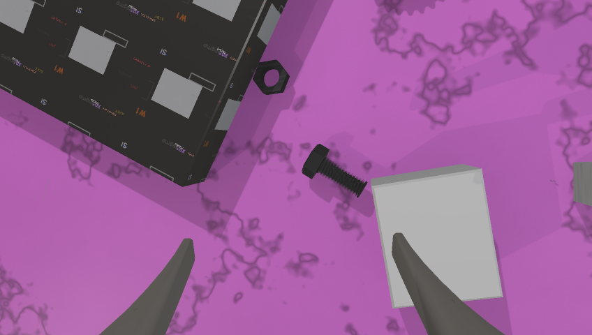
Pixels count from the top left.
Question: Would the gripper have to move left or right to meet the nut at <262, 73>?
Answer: left

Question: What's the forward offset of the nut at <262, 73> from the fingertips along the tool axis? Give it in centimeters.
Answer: 9.6 centimeters

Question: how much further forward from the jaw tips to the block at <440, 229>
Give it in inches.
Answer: 1.1 inches

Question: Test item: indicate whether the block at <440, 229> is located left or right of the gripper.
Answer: right

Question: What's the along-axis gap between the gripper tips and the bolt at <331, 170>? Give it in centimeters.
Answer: 6.9 centimeters

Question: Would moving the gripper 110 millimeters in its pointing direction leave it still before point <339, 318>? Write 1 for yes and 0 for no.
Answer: 0

